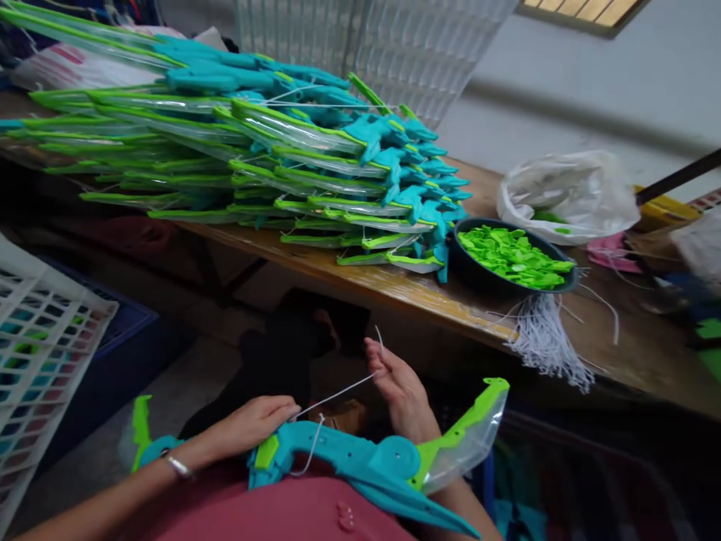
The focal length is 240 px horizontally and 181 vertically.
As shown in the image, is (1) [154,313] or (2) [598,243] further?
(2) [598,243]

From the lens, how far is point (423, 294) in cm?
52.3

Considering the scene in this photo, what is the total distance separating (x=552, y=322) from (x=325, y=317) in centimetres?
65.5

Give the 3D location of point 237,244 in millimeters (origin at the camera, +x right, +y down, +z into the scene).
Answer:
(-267, -74, 484)

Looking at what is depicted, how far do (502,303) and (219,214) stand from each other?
65.7 centimetres

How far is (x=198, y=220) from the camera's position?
0.422 metres

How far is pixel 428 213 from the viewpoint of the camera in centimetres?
50.7

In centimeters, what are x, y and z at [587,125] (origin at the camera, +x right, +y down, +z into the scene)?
(136.7, -117.2, 164.7)

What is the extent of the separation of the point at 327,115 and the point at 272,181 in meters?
0.339

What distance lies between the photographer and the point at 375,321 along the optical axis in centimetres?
121.4

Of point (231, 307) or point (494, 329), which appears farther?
point (231, 307)

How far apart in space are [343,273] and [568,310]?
551 millimetres

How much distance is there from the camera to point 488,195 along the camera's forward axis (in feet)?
3.309

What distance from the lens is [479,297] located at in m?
0.578

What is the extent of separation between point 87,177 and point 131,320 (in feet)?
1.536

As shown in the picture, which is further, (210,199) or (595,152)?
(595,152)

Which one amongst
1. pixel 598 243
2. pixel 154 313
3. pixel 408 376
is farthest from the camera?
pixel 598 243

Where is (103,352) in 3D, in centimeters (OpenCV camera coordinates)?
(-63.1, 26.6, 50.5)

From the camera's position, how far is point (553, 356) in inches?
19.38

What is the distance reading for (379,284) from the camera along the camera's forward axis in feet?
1.663

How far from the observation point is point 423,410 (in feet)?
1.210

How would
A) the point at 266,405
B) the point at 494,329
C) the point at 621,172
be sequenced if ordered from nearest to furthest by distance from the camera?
1. the point at 266,405
2. the point at 494,329
3. the point at 621,172

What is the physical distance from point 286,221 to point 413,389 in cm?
48.5
